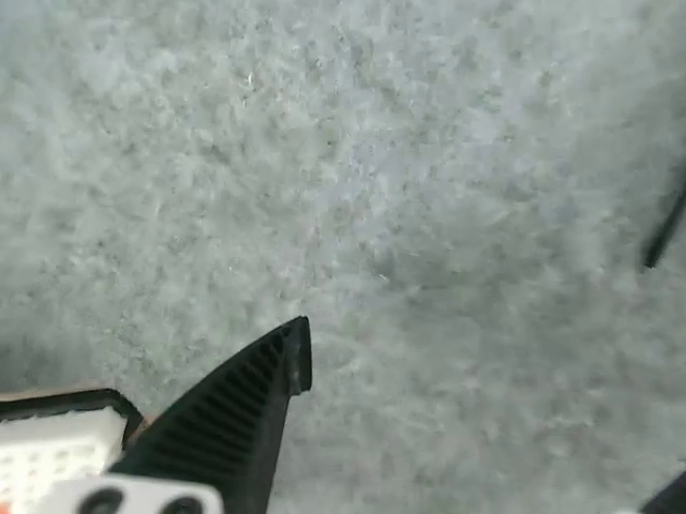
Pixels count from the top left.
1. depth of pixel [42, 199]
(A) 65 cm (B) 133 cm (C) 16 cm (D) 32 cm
C
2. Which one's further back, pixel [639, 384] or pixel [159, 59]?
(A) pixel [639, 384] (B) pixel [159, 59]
A
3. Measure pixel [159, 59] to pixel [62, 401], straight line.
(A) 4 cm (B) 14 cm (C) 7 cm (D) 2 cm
B
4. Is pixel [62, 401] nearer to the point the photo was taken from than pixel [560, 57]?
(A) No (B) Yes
A
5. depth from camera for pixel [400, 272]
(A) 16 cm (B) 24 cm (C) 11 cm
A
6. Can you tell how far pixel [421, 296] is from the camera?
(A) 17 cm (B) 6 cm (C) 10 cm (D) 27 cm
A
